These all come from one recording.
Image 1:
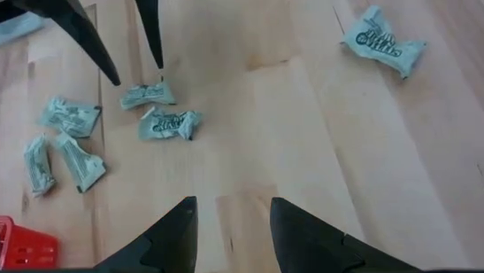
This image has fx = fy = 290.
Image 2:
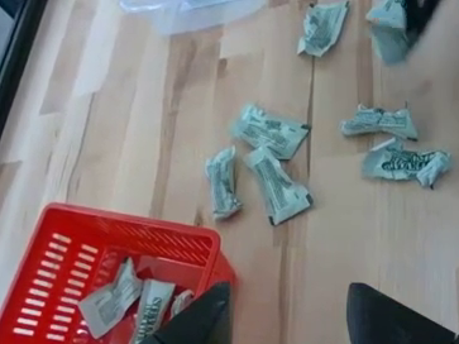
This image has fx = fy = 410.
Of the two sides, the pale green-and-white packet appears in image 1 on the left.
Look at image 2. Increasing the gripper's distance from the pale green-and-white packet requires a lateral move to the left.
